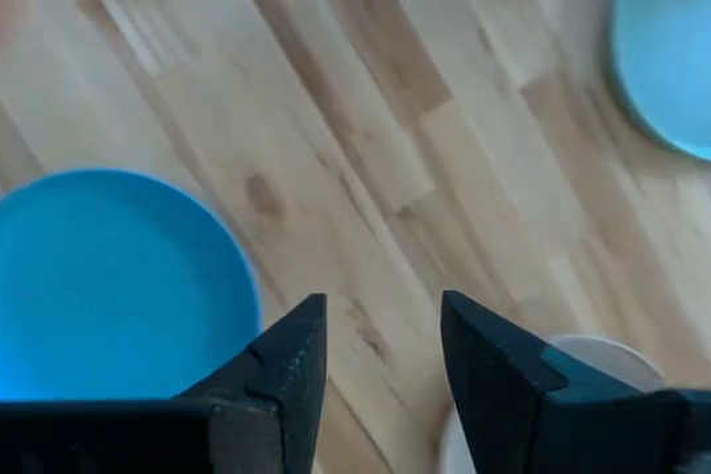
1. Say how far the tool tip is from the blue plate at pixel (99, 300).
about 259mm
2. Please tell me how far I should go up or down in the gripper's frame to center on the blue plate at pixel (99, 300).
88mm down
